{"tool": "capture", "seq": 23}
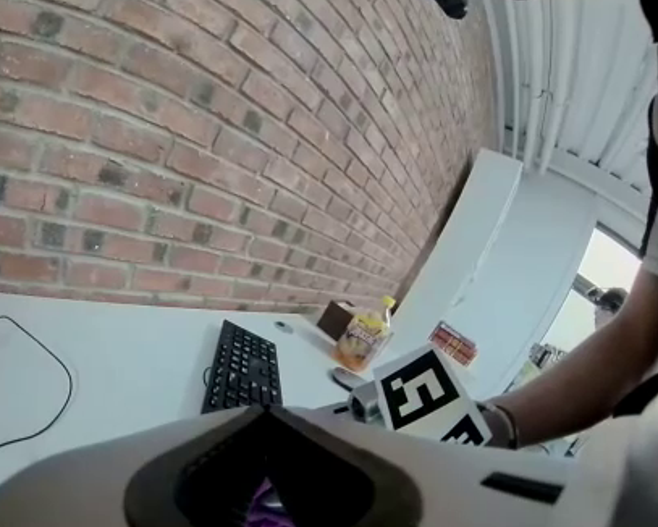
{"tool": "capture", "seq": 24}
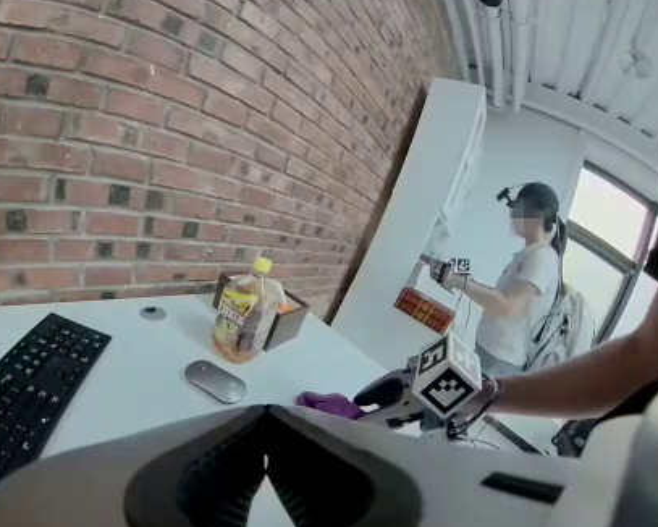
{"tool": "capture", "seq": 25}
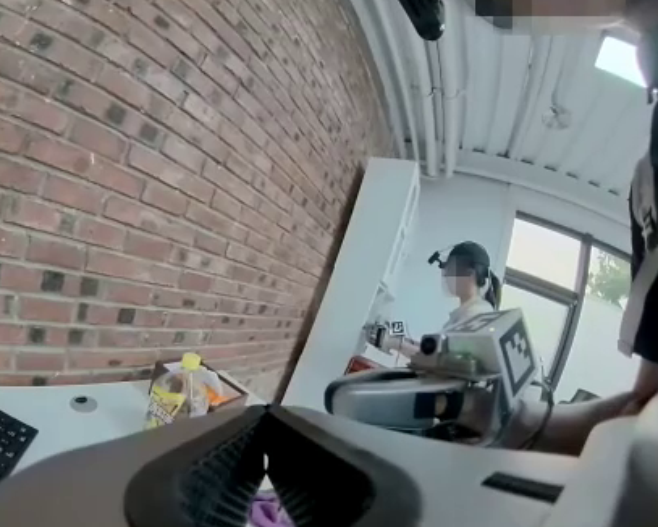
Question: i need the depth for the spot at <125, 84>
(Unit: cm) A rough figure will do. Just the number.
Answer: 32

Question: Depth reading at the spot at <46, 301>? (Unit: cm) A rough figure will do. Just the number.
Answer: 26

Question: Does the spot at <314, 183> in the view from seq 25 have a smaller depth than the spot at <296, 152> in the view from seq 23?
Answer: No.

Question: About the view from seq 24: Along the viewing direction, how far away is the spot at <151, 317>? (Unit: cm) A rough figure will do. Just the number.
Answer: 41

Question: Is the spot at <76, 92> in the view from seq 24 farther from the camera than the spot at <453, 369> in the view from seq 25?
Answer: Yes.

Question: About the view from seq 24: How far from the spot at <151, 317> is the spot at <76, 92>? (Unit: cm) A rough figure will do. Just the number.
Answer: 46

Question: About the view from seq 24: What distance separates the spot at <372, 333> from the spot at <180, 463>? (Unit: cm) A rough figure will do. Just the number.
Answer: 129

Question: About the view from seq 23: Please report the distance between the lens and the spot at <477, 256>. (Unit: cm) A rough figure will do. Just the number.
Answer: 133

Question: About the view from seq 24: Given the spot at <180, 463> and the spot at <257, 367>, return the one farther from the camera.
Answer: spot at <257, 367>

